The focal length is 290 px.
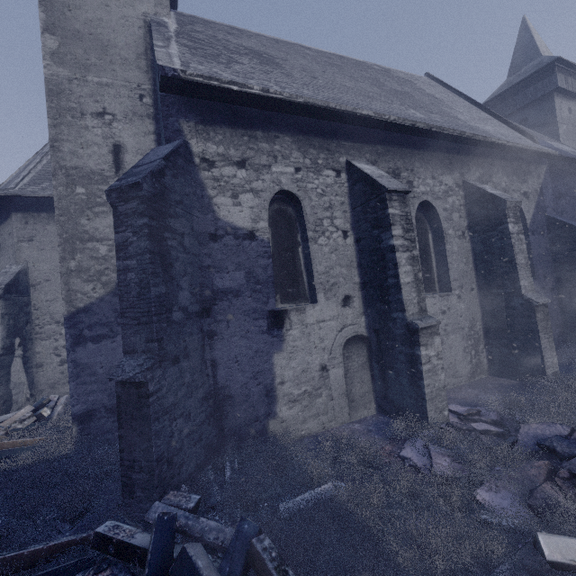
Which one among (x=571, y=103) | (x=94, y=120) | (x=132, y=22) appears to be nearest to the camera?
(x=94, y=120)

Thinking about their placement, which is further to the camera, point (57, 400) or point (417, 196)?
point (57, 400)

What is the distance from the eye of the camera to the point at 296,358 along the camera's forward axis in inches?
246

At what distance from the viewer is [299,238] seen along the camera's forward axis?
6.86m

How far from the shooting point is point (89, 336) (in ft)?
22.2

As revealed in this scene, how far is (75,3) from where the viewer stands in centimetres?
729

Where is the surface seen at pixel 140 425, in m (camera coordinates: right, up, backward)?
(-2.05, -1.91, -4.00)

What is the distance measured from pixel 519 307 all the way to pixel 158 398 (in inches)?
355

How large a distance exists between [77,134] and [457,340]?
1136 centimetres

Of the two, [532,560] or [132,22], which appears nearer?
[532,560]

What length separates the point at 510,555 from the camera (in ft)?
9.01

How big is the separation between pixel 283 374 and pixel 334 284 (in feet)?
7.71

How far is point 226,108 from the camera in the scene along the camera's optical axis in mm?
6039

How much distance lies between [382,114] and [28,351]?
12.7 metres

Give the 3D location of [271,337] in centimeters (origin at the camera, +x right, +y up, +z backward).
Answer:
(-35, -105, -605)

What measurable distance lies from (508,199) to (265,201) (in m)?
6.79

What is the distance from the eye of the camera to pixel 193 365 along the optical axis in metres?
5.02

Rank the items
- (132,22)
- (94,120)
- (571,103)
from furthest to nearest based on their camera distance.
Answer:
(571,103)
(132,22)
(94,120)

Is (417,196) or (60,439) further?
(417,196)

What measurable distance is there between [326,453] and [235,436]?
5.85 feet

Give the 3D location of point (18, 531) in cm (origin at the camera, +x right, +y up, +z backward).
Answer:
(-361, -326, -386)

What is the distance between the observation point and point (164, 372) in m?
4.31

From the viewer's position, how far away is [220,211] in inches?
229
